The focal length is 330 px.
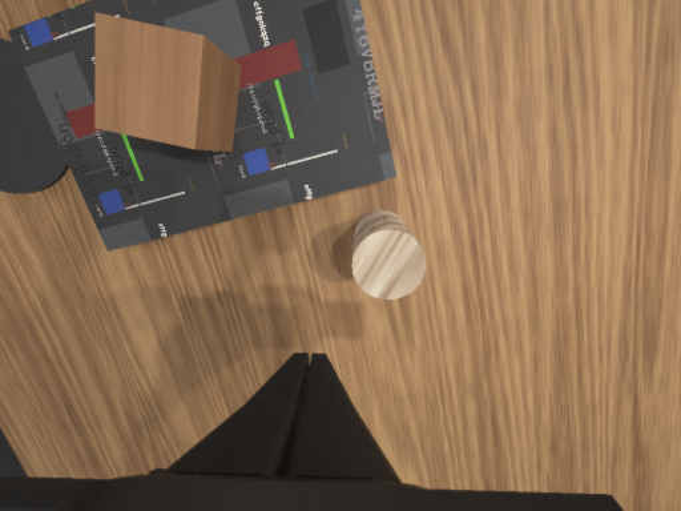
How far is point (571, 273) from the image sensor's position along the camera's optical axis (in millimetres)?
230

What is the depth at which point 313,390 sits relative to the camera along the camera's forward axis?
0.290 feet

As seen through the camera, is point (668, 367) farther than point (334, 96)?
Yes

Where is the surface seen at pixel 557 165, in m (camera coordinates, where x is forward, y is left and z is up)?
(0.211, -0.139, 0.057)

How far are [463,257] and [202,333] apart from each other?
204 mm

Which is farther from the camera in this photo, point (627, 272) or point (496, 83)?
point (627, 272)

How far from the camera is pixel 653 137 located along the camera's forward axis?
204mm

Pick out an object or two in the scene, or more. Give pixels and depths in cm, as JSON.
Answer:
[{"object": "cube", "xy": [164, 84], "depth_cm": 13.7}, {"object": "coaster", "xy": [24, 132], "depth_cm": 22.0}, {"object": "cylinder", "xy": [386, 256], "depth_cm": 16.3}, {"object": "book", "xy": [279, 117], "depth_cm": 17.9}]

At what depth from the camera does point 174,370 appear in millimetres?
270

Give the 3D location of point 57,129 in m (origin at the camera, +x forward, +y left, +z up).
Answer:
(0.188, 0.160, 0.071)

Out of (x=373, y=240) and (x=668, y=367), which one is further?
(x=668, y=367)

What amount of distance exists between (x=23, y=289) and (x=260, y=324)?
18.6cm

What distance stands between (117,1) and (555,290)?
0.313 metres

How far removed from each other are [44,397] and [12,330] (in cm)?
6.4

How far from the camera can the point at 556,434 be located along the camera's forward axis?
0.873ft

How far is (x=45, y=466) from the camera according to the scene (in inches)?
12.06

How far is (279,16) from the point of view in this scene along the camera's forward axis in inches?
6.55

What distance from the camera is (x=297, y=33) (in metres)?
0.168
